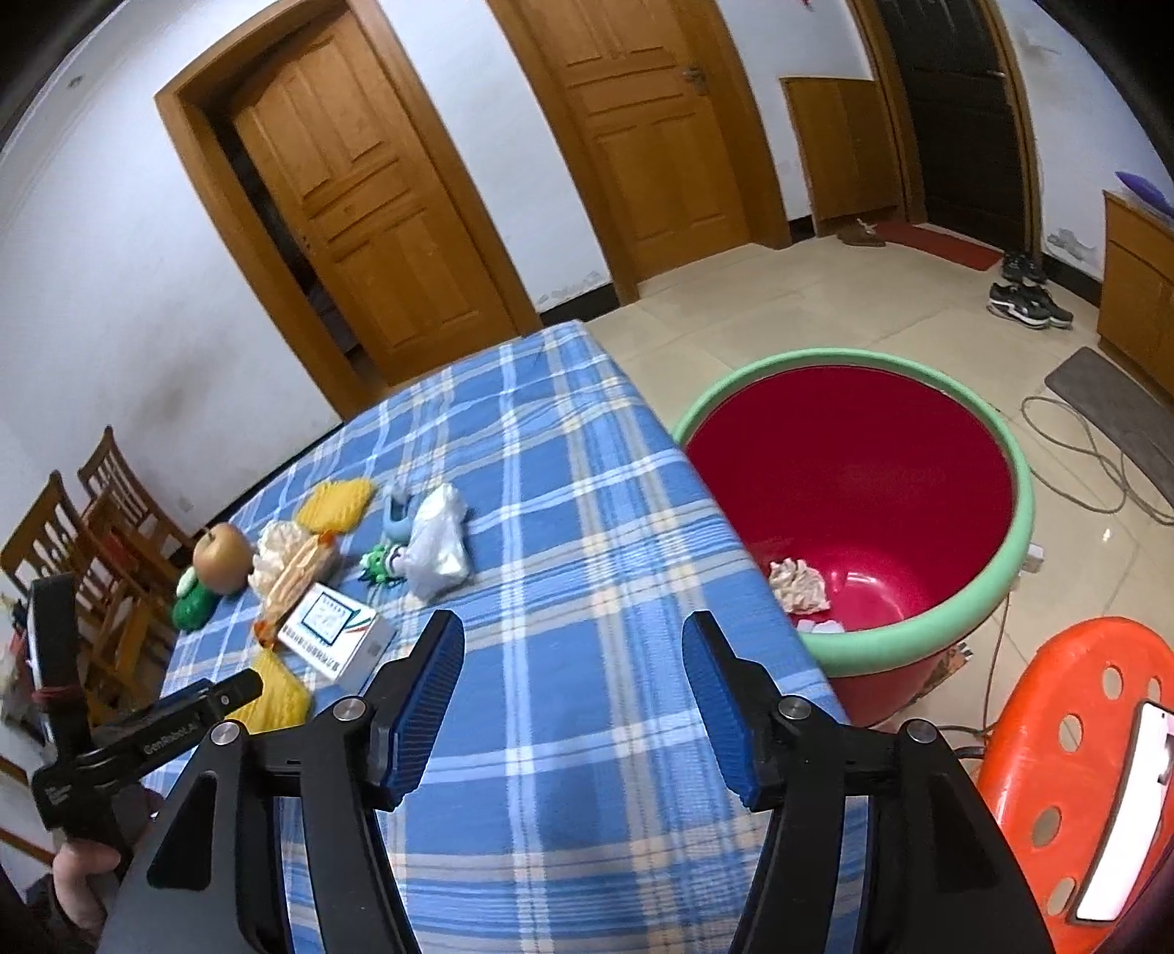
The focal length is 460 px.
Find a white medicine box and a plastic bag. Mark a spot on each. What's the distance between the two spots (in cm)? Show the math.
White medicine box: at (332, 630), depth ≈ 23.3 cm
Plastic bag: at (434, 564), depth ≈ 23.9 cm
Difference in the image plane ≈ 7.9 cm
Depth difference = 23.9 − 23.3 = 0.6 cm
Straight-line distance = √(difference in the image plane² + depth difference²) = √(7.9² + 0.6²) = 7.9 cm
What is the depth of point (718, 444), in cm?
33.1
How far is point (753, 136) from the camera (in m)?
1.451
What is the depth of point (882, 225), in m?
1.715
